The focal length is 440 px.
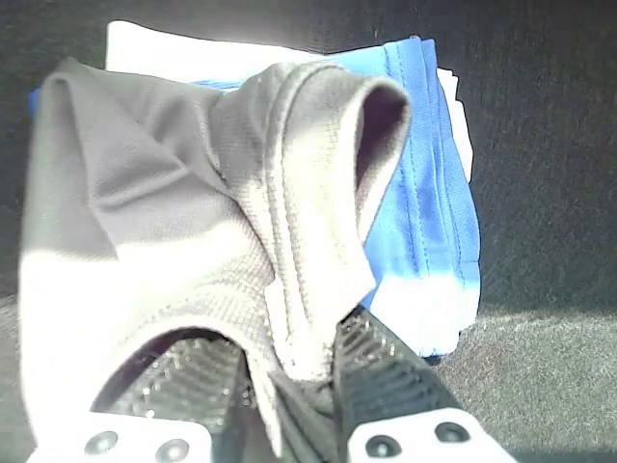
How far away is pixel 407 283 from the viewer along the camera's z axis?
195 mm

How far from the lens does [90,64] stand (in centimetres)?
21.2

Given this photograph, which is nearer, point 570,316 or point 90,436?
point 90,436

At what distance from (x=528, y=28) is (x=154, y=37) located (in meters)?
0.214

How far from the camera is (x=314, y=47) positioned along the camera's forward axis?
23.4 cm

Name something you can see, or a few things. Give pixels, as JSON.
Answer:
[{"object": "grey shirt", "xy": [146, 222]}]

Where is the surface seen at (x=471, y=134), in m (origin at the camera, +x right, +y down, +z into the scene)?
(0.098, -0.054, 0.258)

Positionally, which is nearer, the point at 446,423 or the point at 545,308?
the point at 446,423

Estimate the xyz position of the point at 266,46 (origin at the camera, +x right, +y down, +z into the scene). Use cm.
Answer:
(-2.0, -9.3, 22.7)

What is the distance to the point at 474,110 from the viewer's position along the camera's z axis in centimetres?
25.8

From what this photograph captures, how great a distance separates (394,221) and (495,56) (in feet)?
0.446

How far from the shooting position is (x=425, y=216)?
195 mm

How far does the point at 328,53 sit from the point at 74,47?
0.412 ft

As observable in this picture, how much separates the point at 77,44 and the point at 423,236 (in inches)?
7.35

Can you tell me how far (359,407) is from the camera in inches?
3.37

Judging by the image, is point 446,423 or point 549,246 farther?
point 549,246

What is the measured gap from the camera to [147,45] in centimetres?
21.4

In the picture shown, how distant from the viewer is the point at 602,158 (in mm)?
277
